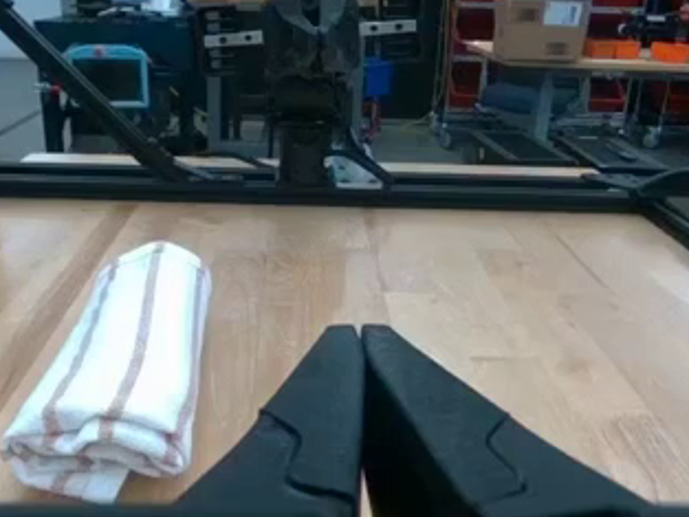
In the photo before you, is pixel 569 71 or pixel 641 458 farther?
pixel 569 71

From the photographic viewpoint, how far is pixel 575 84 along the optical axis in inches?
134.86

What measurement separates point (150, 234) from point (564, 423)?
0.40m

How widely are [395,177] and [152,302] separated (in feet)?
1.39

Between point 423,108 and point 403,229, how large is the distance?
10.939ft

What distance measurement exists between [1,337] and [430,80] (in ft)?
11.87

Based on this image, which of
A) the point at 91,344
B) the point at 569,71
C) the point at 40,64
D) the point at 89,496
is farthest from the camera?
the point at 569,71

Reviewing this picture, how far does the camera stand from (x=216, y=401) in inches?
16.20

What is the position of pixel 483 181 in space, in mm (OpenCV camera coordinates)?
(150, -85, 788)

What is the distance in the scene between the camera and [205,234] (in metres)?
0.65

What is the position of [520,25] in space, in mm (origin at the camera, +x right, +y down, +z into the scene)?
(670, -896, 2748)

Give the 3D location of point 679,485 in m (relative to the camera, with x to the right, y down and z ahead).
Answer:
(0.167, 0.114, 0.374)

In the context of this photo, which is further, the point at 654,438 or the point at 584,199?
the point at 584,199

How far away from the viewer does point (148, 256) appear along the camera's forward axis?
1.487ft

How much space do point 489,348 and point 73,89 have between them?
1.549 feet

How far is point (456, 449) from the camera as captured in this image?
0.07 meters

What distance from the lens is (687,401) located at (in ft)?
1.46

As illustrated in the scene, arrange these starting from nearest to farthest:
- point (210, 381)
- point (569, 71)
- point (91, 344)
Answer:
point (91, 344)
point (210, 381)
point (569, 71)

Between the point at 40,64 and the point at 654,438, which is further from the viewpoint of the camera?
the point at 40,64

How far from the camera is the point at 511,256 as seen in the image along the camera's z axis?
64.4cm

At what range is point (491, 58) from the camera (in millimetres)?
2827

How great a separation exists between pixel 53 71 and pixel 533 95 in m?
2.92

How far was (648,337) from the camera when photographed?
51.6cm
